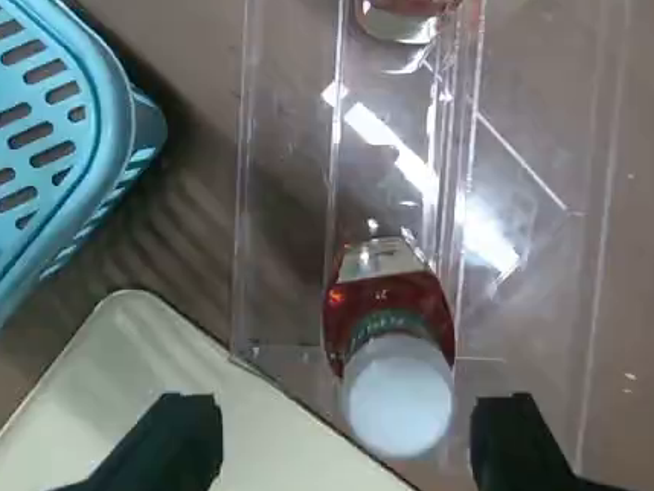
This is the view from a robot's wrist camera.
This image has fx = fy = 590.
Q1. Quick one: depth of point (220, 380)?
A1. 49.7 centimetres.

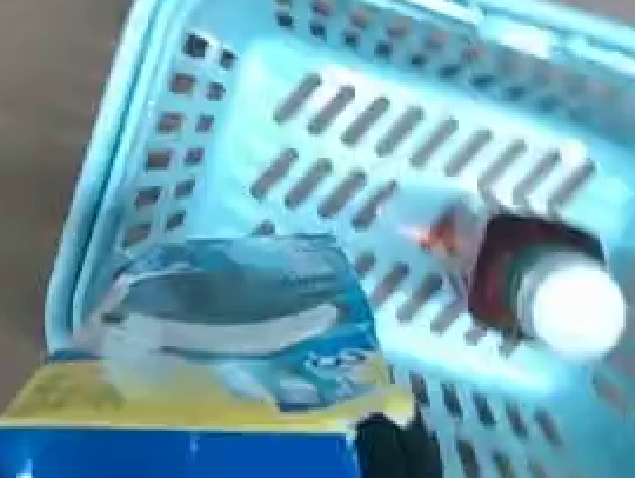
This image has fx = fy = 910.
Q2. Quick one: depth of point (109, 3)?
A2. 54.9 centimetres.

